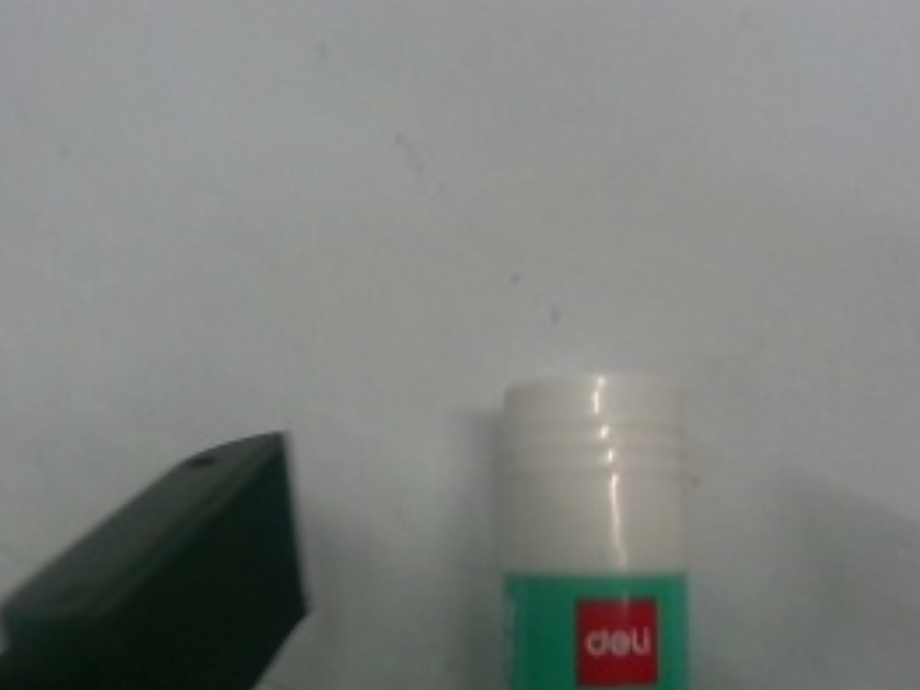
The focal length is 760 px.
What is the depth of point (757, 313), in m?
0.127
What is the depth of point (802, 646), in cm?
11.8
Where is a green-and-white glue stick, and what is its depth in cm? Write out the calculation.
Location: (596, 481)
Edges: (509, 609), (684, 607)
Apparent size = √((684 − 509)² + (609 − 607)²) = 175 px
Real size ≈ 2.2 cm
Depth = focal length × real size / apparent size = 760 × 2.2 / 175 = 9.6 cm
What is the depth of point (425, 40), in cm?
13.4
